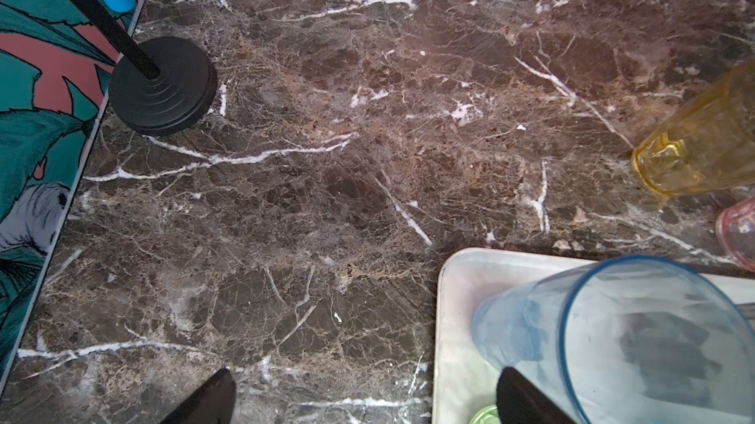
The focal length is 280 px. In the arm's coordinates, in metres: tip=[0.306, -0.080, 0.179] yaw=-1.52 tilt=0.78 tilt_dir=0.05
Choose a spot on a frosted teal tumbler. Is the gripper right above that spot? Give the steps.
Frosted teal tumbler: pixel (676, 376)
Spot straight below the gripper: (363, 342)
Offset right in the picture ~ 0.155 m
Offset up in the picture ~ -0.007 m
Picture right, in the arm's axes = (cos(yaw), sin(yaw)) = (cos(-1.52), sin(-1.52)) = (0.051, -0.999)
Picture up, in the arm's axes = (-sin(yaw), cos(yaw)) = (0.999, 0.051)
Move = offset right * picture right + offset up * picture up = 0.155 * (0.051, -0.999) + (-0.007) * (0.999, 0.051) = (0.001, -0.155) m
Target = tip + move = (0.306, -0.080) + (0.001, -0.155) = (0.307, -0.235) m
Length of the move = sqrt(0.001**2 + (-0.155)**2) = 0.155 m
Lined up (within 0.02 m)? 0.155 >= 0.02, so no
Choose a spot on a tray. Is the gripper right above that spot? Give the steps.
Tray: pixel (479, 272)
Spot straight below the gripper: (363, 342)
Offset right in the picture ~ 0.106 m
Offset up in the picture ~ 0.056 m
Picture right, in the arm's axes = (cos(yaw), sin(yaw)) = (cos(-1.52), sin(-1.52)) = (0.051, -0.999)
Picture up, in the arm's axes = (-sin(yaw), cos(yaw)) = (0.999, 0.051)
Move = offset right * picture right + offset up * picture up = 0.106 * (0.051, -0.999) + 0.056 * (0.999, 0.051) = (0.061, -0.103) m
Target = tip + move = (0.306, -0.080) + (0.061, -0.103) = (0.367, -0.183) m
Length of the move = sqrt(0.061**2 + (-0.103)**2) = 0.120 m
Lined up (within 0.02 m)? 0.120 >= 0.02, so no
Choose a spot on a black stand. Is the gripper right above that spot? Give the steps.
Black stand: pixel (161, 93)
Spot straight below the gripper: (363, 342)
Offset right in the picture ~ -0.212 m
Offset up in the picture ~ 0.230 m
Picture right, in the arm's axes = (cos(yaw), sin(yaw)) = (cos(-1.52), sin(-1.52)) = (0.051, -0.999)
Picture up, in the arm's axes = (-sin(yaw), cos(yaw)) = (0.999, 0.051)
Move = offset right * picture right + offset up * picture up = -0.212 * (0.051, -0.999) + 0.230 * (0.999, 0.051) = (0.219, 0.224) m
Target = tip + move = (0.306, -0.080) + (0.219, 0.224) = (0.525, 0.144) m
Length of the move = sqrt(0.219**2 + 0.224**2) = 0.313 m
Lined up (within 0.02 m)? 0.313 >= 0.02, so no
